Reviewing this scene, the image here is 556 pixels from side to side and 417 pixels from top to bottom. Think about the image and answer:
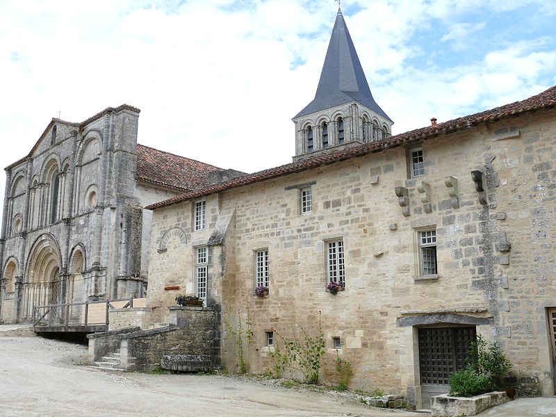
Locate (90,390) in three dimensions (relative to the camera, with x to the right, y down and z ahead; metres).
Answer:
(-4.05, 3.91, 12.88)

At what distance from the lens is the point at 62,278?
28.7 m

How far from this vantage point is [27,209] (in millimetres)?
33156

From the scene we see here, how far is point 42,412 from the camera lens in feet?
33.3

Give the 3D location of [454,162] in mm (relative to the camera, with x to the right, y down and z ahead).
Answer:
(4167, -1093, 14156)

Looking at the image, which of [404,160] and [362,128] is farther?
[362,128]

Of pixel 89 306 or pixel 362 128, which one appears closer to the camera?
pixel 89 306

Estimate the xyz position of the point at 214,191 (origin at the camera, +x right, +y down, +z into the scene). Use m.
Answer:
(-2.08, -0.56, 19.59)

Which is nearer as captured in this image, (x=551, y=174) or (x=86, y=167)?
(x=551, y=174)

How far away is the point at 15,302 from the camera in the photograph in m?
31.8

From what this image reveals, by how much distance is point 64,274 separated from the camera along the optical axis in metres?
28.7

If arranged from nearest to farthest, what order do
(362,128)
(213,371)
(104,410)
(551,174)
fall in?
(104,410)
(551,174)
(213,371)
(362,128)

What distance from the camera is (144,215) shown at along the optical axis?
27578 mm

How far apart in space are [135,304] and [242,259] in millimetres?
5702

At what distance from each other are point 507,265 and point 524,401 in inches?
110

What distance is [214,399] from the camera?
12.7 m

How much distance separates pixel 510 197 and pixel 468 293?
2312 millimetres

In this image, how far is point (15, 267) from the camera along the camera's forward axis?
33781mm

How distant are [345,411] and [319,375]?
161 inches

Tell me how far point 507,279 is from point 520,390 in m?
2.27

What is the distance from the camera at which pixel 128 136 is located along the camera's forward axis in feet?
91.4

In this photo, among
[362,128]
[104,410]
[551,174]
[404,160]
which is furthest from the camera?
[362,128]

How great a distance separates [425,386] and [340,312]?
293 cm
